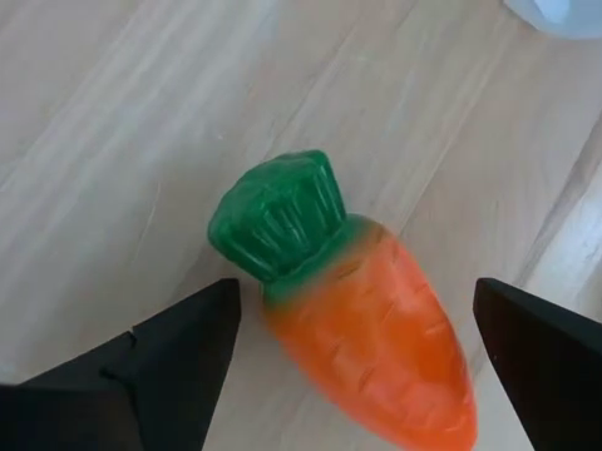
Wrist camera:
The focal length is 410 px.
Between the carrot at x=355, y=327 and pixel x=238, y=125, the distance is 60 mm.
The camera sees pixel x=424, y=148 at a depth of 125 mm.
The distance between the camera and pixel x=581, y=140 comes out to 142 mm.
When pixel x=218, y=25 and pixel x=556, y=327 are compared by camera distance, the farther is pixel x=218, y=25.
The distance between the camera and the carrot at x=355, y=327 comes out to 91 mm.
From where the picture was taken, pixel x=238, y=125 is about 110 mm away.
